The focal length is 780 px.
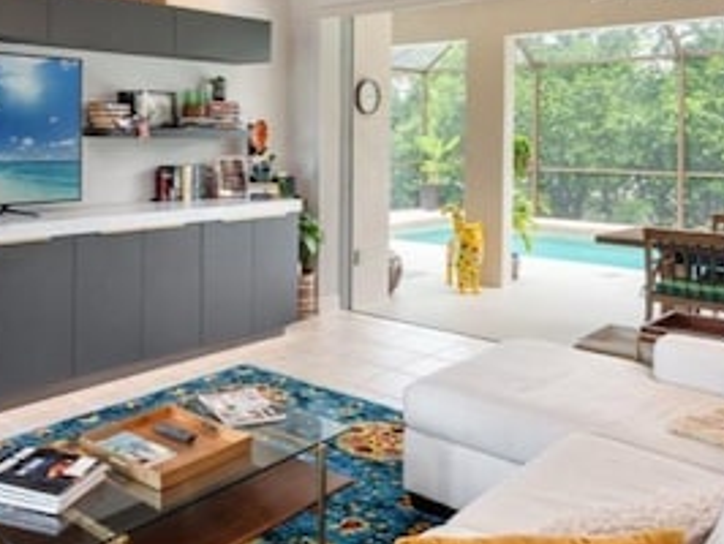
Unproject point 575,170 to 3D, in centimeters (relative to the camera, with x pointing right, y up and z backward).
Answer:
(228, 120, -910)

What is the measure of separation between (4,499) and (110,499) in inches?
10.3

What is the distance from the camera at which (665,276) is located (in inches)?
199

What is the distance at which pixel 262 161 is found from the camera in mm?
5049

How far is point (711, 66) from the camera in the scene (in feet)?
26.6

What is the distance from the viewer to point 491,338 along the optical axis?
16.9 ft

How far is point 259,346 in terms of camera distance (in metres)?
4.72

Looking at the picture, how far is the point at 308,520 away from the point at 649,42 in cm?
712

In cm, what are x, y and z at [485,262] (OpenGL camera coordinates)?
(99, 14, -700)

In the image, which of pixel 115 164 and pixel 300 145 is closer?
pixel 115 164

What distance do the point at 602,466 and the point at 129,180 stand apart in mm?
3084

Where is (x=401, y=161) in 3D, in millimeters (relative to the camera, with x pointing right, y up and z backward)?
(399, 1309, -9071)

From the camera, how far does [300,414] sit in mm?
2648

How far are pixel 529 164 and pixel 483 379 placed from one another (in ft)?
21.5

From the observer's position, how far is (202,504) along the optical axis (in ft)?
7.35

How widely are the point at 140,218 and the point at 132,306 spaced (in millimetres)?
446

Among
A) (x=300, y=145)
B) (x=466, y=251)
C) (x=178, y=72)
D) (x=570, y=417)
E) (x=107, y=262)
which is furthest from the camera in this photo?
(x=466, y=251)

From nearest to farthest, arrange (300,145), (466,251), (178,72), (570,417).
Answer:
1. (570,417)
2. (178,72)
3. (300,145)
4. (466,251)

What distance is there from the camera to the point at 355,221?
563 cm

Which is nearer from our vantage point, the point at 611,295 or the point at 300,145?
the point at 300,145

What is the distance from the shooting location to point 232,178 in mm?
4837

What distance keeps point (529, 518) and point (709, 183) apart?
692cm

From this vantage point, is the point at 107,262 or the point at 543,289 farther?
the point at 543,289
